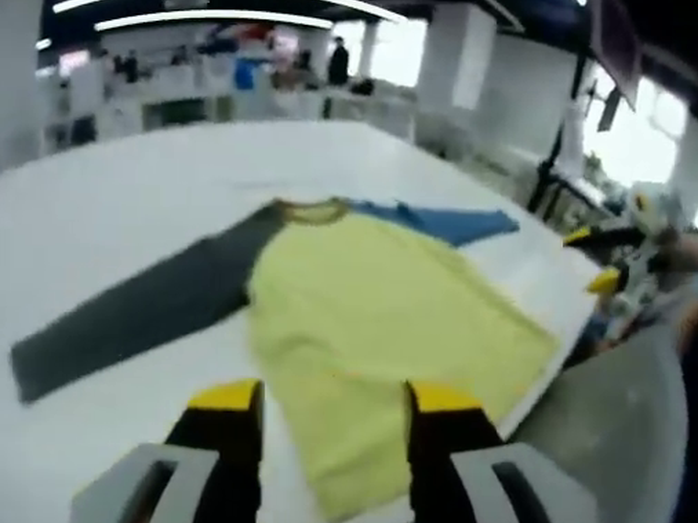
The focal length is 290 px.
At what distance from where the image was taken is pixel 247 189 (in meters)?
0.530

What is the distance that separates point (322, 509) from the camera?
15.8 centimetres

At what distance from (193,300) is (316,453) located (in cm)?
20.8

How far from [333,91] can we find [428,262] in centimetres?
269.3

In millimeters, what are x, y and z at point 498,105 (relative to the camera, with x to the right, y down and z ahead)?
(2528, -2563, 3922)

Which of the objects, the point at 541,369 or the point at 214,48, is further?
the point at 214,48

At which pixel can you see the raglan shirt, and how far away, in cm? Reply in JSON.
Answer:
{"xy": [384, 330], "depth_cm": 31.3}

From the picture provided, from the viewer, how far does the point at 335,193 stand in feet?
1.891

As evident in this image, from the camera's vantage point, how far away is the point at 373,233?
47.1cm

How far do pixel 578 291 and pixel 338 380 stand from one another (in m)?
0.529

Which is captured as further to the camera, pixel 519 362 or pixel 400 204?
pixel 400 204

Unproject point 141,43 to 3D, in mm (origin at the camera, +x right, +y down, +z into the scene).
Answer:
(-4069, -4394, 3488)

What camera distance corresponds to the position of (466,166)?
3.962 metres

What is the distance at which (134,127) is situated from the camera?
5.224 ft

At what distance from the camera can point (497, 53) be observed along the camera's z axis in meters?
3.547

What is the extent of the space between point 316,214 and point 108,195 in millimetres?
435

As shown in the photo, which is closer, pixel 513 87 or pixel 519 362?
pixel 519 362

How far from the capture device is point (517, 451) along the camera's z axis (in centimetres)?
5.8
